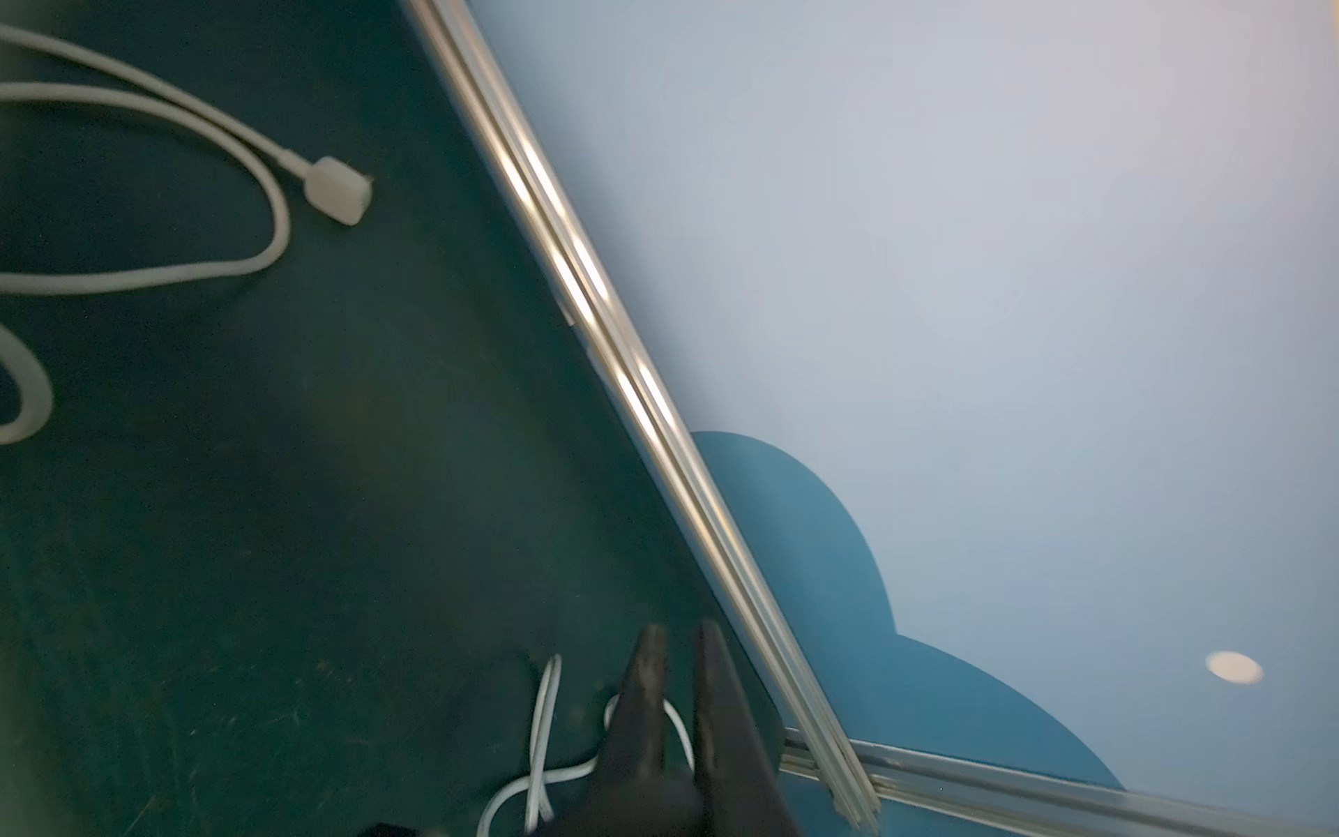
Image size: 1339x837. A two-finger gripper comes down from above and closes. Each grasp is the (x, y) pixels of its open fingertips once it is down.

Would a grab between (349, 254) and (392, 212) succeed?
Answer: No

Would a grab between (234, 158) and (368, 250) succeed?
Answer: No

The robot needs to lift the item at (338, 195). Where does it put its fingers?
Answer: [[290, 209], [346, 162]]

